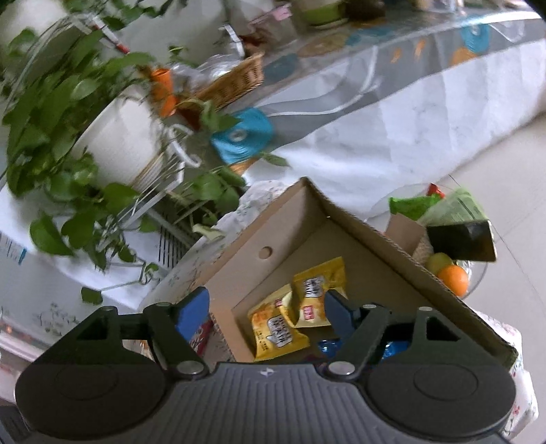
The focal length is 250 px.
Please report the distance between the lens and pixel x=234, y=299.
Answer: 32.7 cm
Please report the distance between the lens and pixel x=402, y=206.
Answer: 47.3 cm
Please report the distance between the lens and pixel x=407, y=78.
Answer: 38.1 cm
Please report the distance between the lens and pixel x=459, y=85.
Answer: 39.4 cm
Please report the distance between the lens and pixel x=355, y=128.
Answer: 44.8 cm
Please report the distance between the lens and pixel x=334, y=67.
Answer: 35.7 cm
What's the range from the camera to pixel x=354, y=218?
Answer: 25.7 cm
Judging from the image, how far is pixel x=459, y=85 from pixel x=334, y=67?
Answer: 32.0 cm
